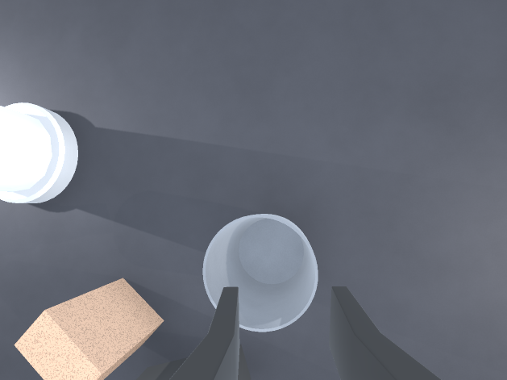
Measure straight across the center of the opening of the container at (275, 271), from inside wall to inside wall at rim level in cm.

5.9 cm

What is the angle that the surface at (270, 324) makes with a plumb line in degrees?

1 degree

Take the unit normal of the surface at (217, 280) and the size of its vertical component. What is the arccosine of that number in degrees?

90 degrees

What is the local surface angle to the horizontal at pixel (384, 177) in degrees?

0 degrees

